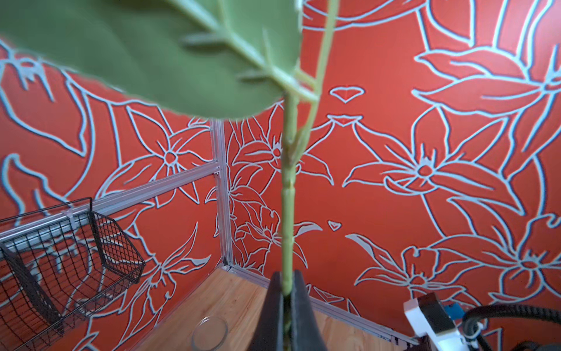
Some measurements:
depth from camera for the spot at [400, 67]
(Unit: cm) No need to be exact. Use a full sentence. The spot at [400, 67] appears at a camera distance of 45 centimetres.
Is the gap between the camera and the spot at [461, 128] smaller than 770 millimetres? yes
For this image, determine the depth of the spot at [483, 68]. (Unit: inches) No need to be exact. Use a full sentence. In camera coordinates, the spot at [483, 68] has a depth of 15 inches.
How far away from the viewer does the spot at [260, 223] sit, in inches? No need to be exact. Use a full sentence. The camera sees the spot at [260, 223] at a depth of 29 inches.
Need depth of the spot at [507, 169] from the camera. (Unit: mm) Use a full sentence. The spot at [507, 169] has a depth from the camera of 416 millimetres.
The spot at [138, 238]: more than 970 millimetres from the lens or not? no
